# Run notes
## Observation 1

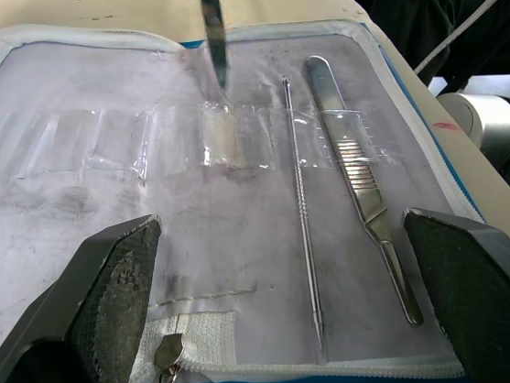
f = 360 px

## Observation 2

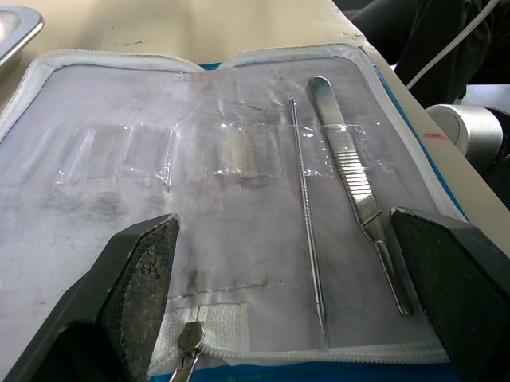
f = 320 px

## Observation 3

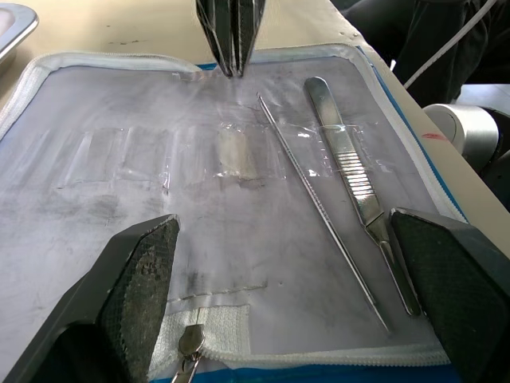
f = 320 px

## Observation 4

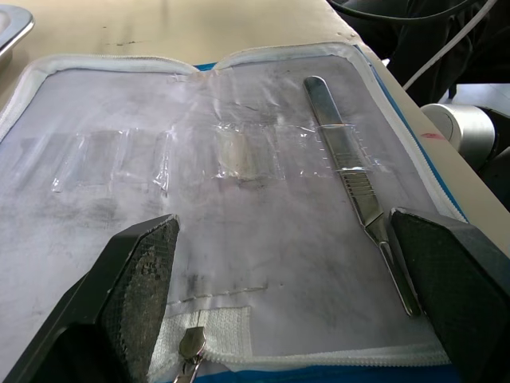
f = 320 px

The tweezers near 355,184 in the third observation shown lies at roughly 11.2 centimeters from the camera.
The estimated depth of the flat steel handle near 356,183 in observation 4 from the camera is 11.3 centimeters.
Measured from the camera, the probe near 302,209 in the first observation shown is 10.6 centimeters away.
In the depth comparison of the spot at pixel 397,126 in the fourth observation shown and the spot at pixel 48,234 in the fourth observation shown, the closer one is the spot at pixel 48,234 in the fourth observation shown.
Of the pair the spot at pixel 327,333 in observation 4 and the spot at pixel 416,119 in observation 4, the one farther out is the spot at pixel 416,119 in observation 4.
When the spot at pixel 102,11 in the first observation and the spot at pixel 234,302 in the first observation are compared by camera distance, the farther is the spot at pixel 102,11 in the first observation.
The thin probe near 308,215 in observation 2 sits 10.4 centimeters from the camera.
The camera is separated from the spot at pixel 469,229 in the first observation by 7.5 centimeters.
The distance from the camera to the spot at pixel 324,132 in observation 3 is 13.1 centimeters.
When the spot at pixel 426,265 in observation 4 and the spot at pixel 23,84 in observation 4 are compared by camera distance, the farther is the spot at pixel 23,84 in observation 4.
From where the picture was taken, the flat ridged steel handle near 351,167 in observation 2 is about 11.7 centimeters away.
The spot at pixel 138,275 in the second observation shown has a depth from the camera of 6.9 centimeters.
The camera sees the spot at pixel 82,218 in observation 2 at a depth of 10.2 centimeters.
